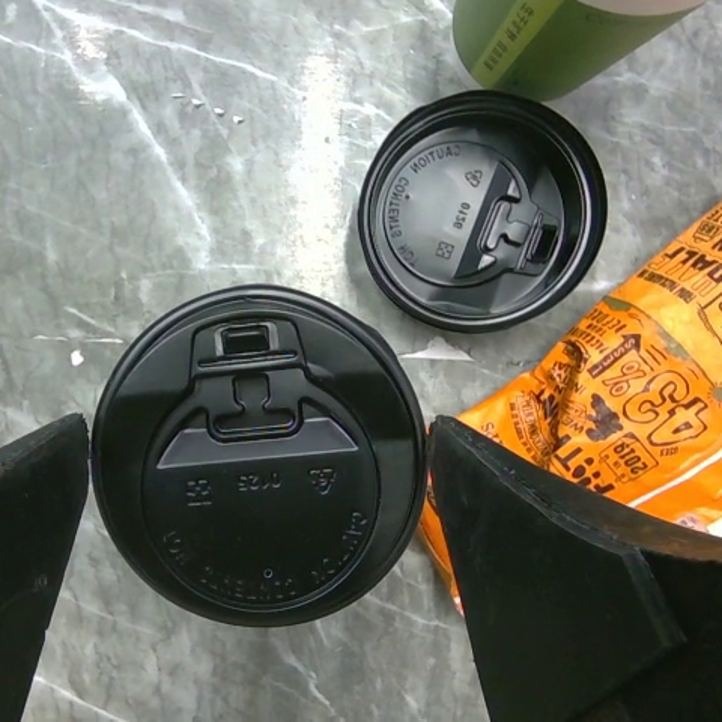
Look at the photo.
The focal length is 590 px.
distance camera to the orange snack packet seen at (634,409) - 22.1 centimetres
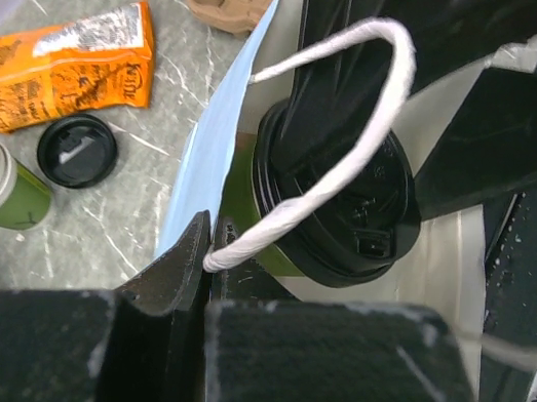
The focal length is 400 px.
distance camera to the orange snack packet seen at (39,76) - 51.7 centimetres
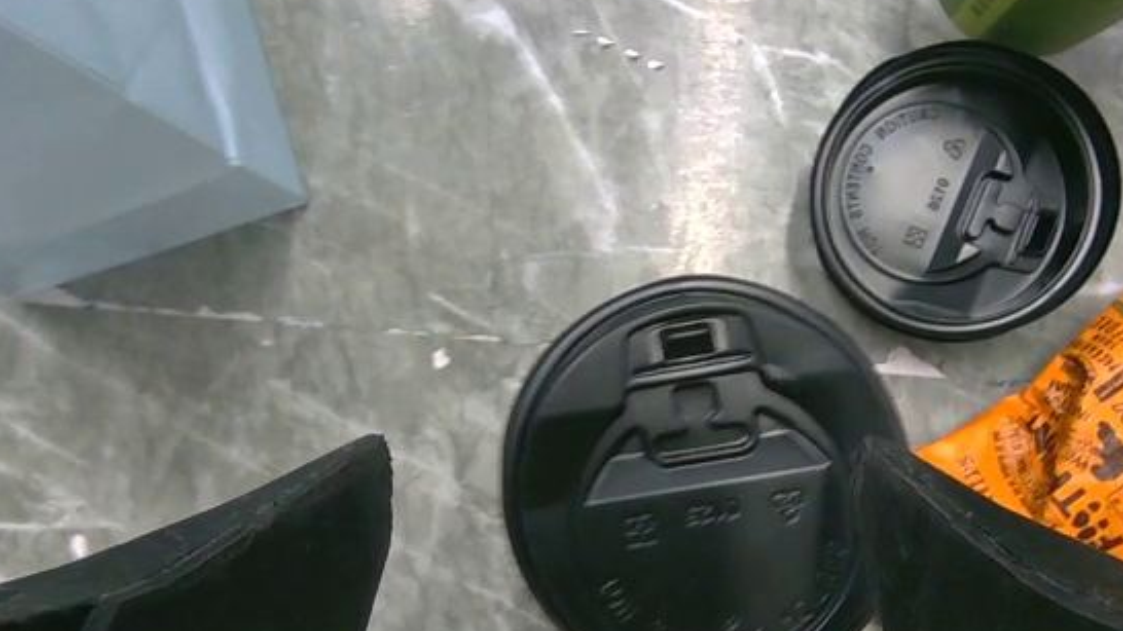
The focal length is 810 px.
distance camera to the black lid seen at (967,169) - 25.9 centimetres
